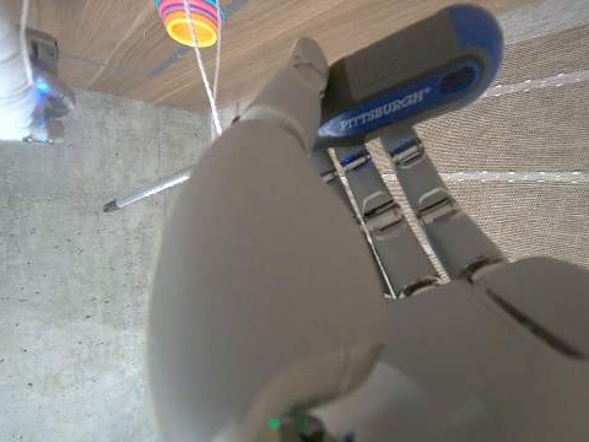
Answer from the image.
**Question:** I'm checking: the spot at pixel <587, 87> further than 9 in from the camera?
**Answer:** Yes

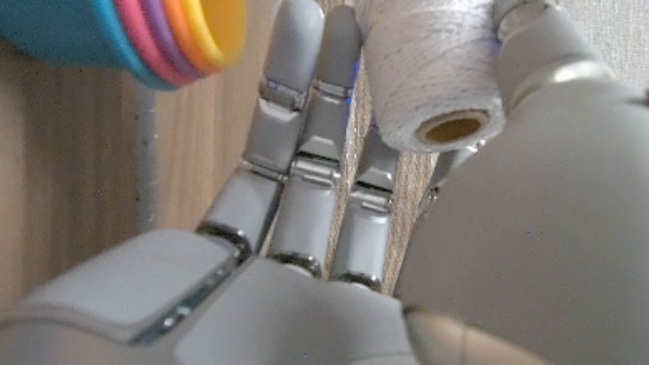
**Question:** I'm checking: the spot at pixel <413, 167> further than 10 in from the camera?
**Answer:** Yes

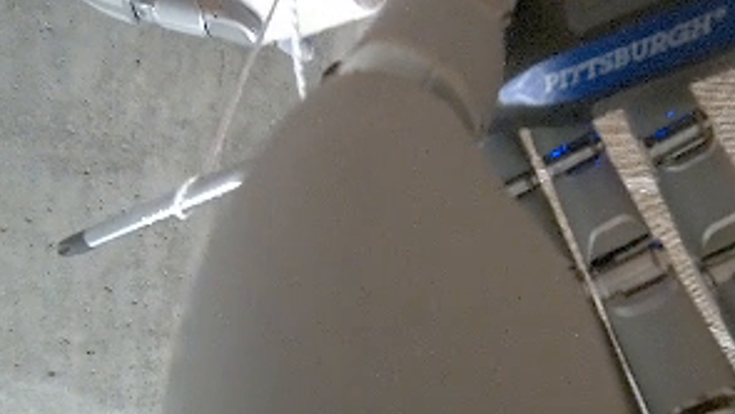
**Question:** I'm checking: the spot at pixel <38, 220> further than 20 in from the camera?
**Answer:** Yes

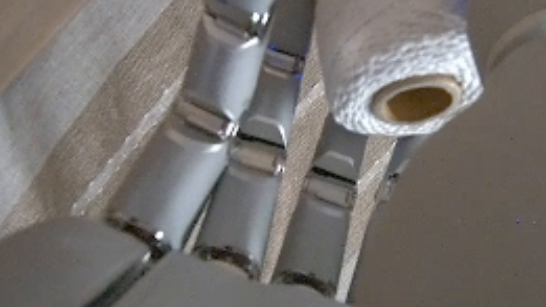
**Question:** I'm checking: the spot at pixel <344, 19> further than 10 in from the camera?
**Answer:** No

